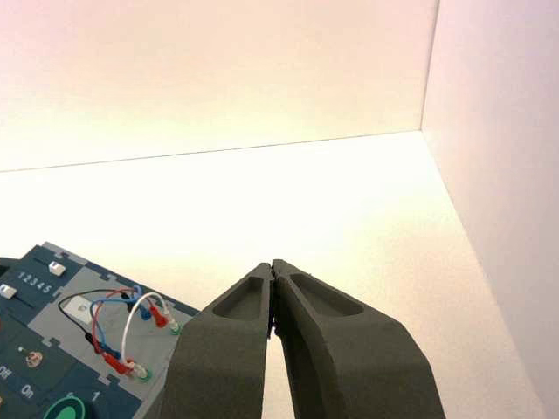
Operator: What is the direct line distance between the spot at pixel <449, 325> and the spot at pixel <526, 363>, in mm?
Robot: Around 81 mm, point to point.
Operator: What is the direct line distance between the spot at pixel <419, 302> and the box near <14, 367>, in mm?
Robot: Around 496 mm, point to point.
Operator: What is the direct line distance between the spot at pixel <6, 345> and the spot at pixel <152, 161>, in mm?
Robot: Around 471 mm, point to point.
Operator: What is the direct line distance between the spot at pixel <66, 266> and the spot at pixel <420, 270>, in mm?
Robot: Around 492 mm, point to point.
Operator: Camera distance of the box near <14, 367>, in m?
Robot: 0.392 m.
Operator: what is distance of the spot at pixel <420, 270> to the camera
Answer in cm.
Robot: Around 53.3 cm.
